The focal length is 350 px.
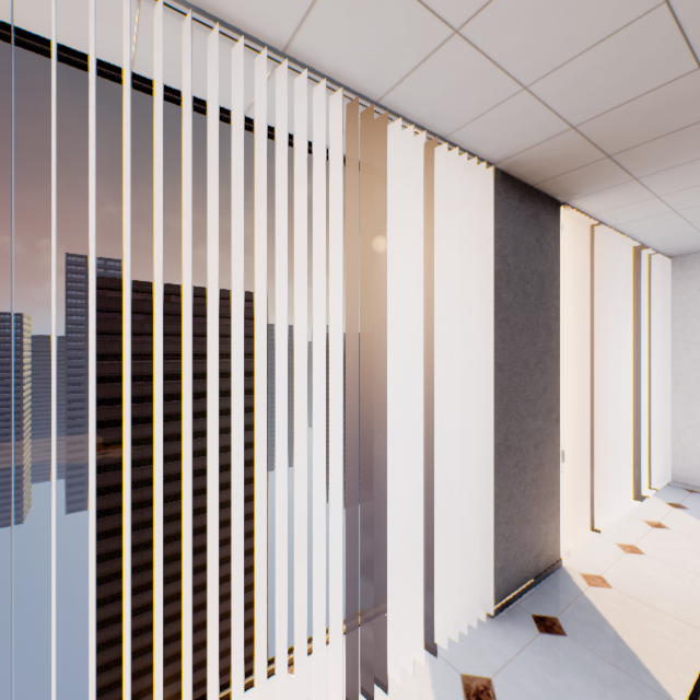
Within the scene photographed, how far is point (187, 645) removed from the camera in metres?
53.7

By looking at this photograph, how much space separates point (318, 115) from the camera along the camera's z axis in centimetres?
182

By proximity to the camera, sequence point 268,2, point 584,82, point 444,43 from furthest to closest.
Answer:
1. point 584,82
2. point 444,43
3. point 268,2

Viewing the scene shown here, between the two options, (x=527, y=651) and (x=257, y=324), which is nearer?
(x=527, y=651)

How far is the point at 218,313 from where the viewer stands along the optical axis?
5631cm

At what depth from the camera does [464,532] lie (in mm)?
2500

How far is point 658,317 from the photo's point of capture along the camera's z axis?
471 centimetres

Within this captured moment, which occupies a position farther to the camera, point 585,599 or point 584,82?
point 585,599

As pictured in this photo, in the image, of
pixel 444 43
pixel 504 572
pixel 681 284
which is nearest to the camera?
pixel 444 43

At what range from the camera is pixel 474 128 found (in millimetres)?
1930

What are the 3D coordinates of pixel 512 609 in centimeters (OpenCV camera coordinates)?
(111, 178, 240)

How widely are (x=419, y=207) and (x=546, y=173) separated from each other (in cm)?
87

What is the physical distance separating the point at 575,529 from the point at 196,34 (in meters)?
4.64

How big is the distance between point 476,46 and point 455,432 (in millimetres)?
2176

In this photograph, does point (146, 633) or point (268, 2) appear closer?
point (268, 2)

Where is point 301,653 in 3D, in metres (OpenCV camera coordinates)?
(-0.28, 1.77, 2.04)

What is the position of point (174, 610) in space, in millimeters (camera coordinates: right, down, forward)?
(-26395, 39222, 52625)

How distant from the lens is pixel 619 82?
1.60 metres

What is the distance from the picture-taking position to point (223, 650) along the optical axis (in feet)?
186

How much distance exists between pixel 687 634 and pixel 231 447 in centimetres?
6108

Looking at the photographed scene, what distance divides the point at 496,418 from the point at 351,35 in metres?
2.19

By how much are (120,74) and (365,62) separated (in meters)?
1.08

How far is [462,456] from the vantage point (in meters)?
2.52
